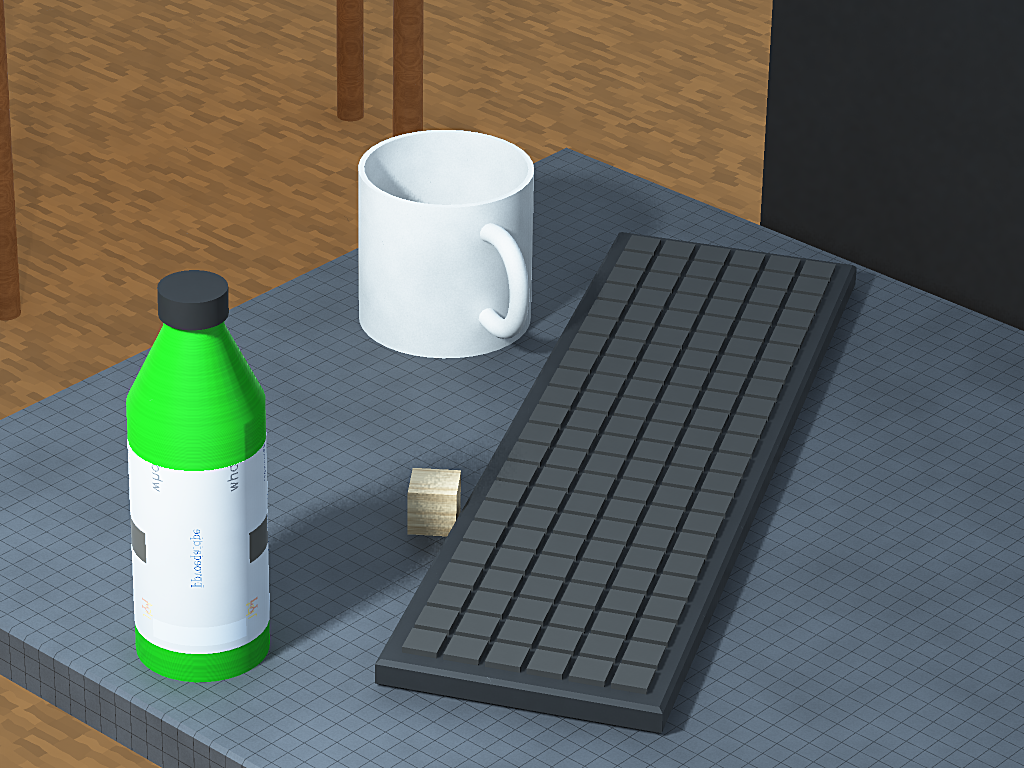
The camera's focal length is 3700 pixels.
Tell me the distance between the block at (433, 501) and the point at (658, 413).
(A) 63 centimetres
(B) 30 centimetres
(C) 7 centimetres
(D) 14 centimetres
Answer: D
Estimate how far from the lens the block at (433, 501) is.
(A) 93 centimetres
(B) 27 centimetres
(C) 50 centimetres
(D) 173 centimetres
Answer: D
Between the point at (496, 124) and the bottle at (198, 492), which is at greater depth?
(A) the bottle at (198, 492)
(B) the point at (496, 124)
Answer: B
